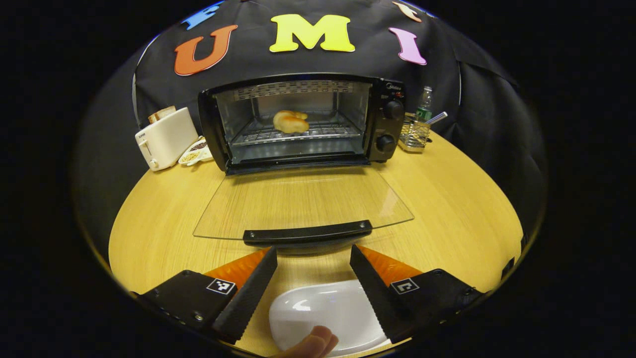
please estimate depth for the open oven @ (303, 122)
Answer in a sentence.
The z-distance from the camera to the open oven @ (303, 122) is 0.244 m.
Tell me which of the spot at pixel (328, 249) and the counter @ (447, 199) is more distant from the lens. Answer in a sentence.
Of the spot at pixel (328, 249) and the counter @ (447, 199), the camera is farther from the counter @ (447, 199).
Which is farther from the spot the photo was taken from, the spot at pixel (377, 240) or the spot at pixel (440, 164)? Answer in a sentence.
Of the spot at pixel (377, 240) and the spot at pixel (440, 164), the camera is farther from the spot at pixel (440, 164).
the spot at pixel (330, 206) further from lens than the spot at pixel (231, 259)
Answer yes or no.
yes
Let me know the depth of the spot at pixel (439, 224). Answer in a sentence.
In this image, the depth of the spot at pixel (439, 224) is roughly 0.176 m.
